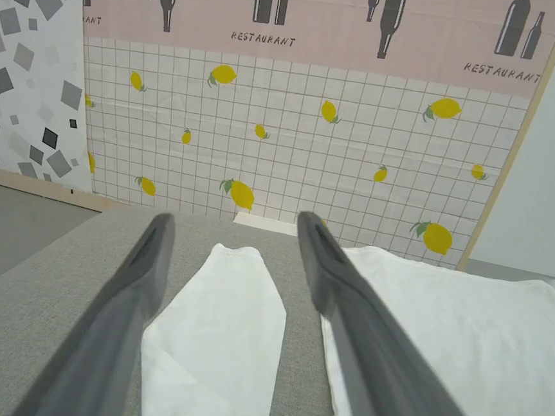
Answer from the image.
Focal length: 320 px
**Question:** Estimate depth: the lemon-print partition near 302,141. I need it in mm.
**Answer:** 958 millimetres

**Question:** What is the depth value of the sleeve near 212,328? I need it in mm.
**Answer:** 297 millimetres

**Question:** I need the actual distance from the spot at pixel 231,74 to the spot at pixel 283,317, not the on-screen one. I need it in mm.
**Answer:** 775 millimetres

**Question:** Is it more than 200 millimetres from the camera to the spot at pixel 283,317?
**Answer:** Yes

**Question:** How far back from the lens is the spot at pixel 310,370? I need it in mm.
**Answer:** 281 millimetres

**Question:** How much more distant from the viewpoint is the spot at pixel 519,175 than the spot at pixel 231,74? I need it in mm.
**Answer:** 187 millimetres

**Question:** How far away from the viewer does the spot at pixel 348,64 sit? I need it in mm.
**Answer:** 866 millimetres

